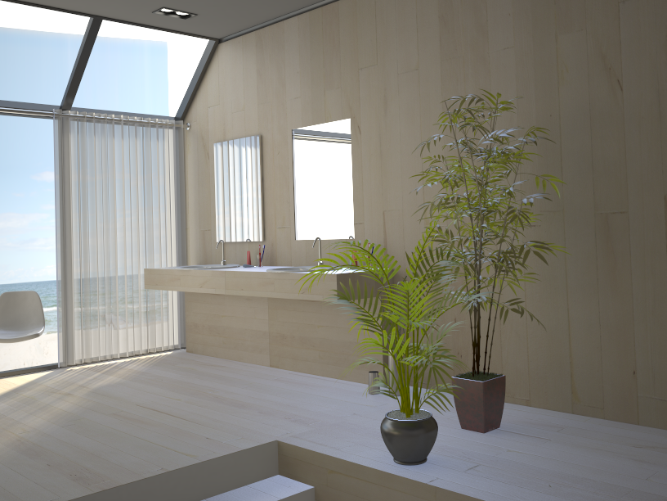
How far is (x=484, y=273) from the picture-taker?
4.38 m

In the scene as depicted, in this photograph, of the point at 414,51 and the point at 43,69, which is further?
the point at 43,69

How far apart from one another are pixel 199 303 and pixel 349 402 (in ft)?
7.75

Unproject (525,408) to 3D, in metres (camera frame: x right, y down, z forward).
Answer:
(1.10, 0.89, 4.16)

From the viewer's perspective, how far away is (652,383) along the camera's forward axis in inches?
145

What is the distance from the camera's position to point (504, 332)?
429 centimetres

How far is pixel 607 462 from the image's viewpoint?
10.5 feet

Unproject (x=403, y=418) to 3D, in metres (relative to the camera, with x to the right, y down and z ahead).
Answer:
(0.31, 0.74, 3.24)

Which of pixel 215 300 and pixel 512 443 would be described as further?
pixel 215 300

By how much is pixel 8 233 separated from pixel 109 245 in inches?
401

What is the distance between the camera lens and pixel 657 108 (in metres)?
3.57

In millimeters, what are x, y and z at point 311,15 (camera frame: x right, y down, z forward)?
(-171, -1784, 5401)

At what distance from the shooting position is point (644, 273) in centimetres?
367

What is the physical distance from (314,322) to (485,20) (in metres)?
2.42

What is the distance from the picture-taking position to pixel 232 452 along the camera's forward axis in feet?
11.6

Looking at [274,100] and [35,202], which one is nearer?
[274,100]

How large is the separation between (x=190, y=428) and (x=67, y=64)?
13605 mm

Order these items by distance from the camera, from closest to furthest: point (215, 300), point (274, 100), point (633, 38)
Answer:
point (633, 38) < point (274, 100) < point (215, 300)

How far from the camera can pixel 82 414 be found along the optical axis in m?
4.41

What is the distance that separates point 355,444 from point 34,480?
146cm

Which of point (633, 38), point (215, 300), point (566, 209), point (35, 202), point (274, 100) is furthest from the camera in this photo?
point (35, 202)

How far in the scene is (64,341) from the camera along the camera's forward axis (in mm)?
5897

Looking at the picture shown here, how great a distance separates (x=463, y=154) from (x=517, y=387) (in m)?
1.43
